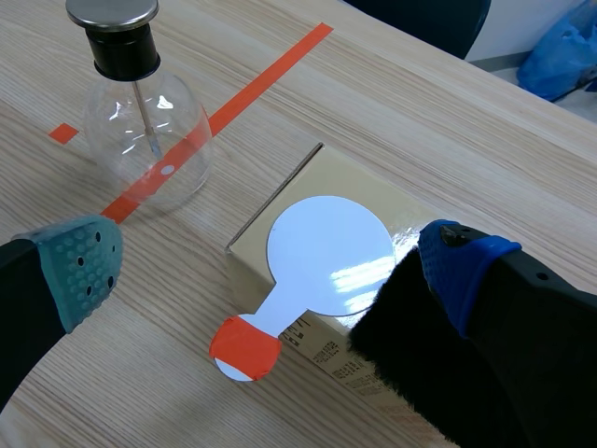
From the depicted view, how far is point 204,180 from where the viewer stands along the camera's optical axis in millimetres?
333

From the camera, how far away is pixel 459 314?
0.317 ft

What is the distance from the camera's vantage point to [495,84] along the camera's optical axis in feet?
1.51

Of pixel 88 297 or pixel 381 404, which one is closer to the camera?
pixel 88 297

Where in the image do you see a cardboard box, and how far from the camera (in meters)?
(308, 187), 0.219 meters

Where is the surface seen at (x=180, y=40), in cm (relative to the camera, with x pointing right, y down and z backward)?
(-15.0, -22.0, -43.8)

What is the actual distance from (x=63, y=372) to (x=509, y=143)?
0.47 meters

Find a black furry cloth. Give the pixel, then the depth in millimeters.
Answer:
(438,370), 167 millimeters

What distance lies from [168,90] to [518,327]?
25.7 centimetres

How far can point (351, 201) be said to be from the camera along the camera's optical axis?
0.22m

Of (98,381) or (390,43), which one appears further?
(390,43)

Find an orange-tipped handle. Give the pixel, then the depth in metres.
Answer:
(246, 349), 0.170 metres

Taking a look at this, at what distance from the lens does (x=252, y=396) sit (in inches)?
9.99

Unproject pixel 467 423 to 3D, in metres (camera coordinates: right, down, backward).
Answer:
(0.072, 0.088, -0.158)

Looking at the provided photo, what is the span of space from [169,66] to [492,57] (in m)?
1.57

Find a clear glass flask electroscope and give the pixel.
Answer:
(139, 112)

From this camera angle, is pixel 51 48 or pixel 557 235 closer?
pixel 557 235

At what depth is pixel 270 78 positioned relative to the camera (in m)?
0.42

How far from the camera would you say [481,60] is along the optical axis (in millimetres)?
1538

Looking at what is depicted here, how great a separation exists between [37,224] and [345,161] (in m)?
0.26

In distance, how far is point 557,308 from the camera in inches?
2.62
